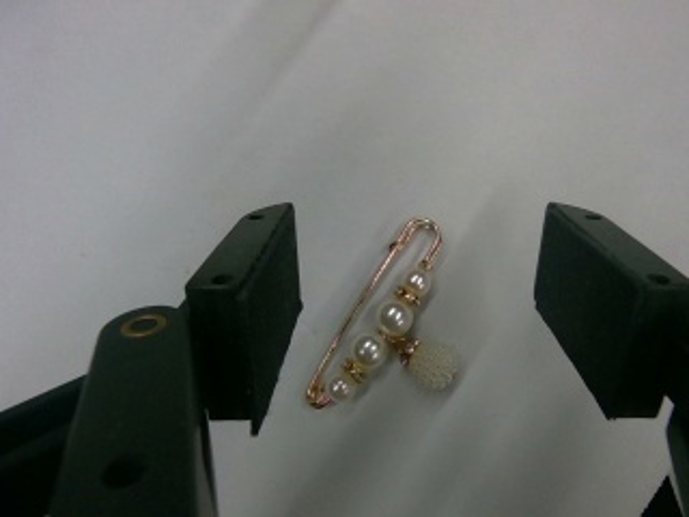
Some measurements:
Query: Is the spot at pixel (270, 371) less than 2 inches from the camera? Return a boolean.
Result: false
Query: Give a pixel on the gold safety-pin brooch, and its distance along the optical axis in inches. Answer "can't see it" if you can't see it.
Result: (377, 324), 5 inches
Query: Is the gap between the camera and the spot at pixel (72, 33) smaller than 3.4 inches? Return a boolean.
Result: false
